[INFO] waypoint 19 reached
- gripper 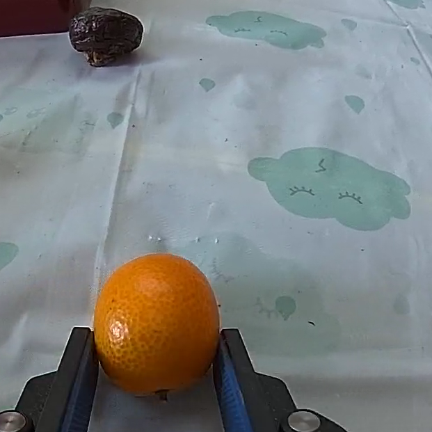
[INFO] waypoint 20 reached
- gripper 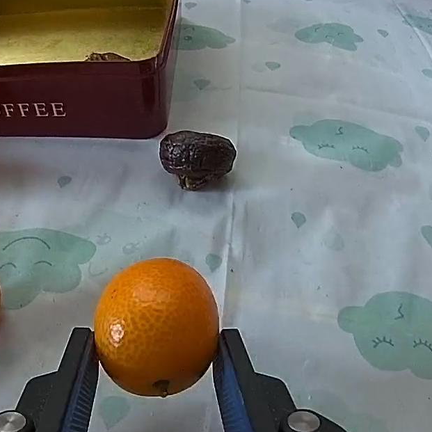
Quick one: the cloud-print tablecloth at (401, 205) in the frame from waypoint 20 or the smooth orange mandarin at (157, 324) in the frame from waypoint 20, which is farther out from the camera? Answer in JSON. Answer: {"result": "cloud-print tablecloth"}
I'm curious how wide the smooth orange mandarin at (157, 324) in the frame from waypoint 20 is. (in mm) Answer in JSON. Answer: {"result_mm": 33}
